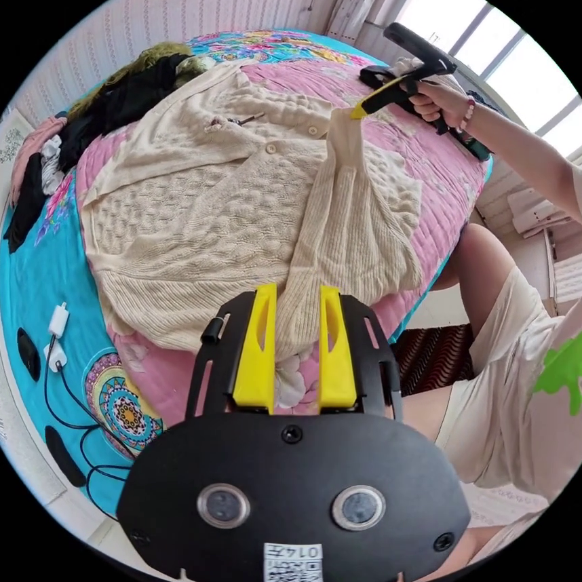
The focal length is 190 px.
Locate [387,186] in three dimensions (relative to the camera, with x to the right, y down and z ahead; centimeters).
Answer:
(19.3, -20.8, 31.7)

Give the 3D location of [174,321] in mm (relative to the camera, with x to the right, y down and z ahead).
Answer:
(-137, 37, 200)

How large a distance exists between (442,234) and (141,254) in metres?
0.59

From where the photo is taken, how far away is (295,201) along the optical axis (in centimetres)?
27.0

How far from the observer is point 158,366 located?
20.7 centimetres

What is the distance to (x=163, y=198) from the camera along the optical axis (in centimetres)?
25.9

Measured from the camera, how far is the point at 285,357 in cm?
21.7

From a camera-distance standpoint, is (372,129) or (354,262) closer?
(354,262)

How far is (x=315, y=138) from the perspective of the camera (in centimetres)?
31.8

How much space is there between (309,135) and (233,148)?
0.16 metres

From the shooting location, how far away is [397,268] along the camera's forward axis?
0.25 metres

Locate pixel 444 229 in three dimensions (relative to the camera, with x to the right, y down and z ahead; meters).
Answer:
(0.368, -0.145, 0.351)

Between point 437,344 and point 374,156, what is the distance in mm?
586

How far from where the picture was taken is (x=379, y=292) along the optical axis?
9.97 inches

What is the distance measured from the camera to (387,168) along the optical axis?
1.095 ft

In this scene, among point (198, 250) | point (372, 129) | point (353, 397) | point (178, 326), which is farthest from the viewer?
point (372, 129)

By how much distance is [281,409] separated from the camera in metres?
0.24

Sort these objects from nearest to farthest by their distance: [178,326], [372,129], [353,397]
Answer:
1. [353,397]
2. [178,326]
3. [372,129]

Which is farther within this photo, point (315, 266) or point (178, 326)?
point (315, 266)

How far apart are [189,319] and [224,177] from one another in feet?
0.77

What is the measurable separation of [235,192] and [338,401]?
29.7cm

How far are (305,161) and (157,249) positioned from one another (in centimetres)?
28.0

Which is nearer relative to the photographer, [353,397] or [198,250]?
[353,397]
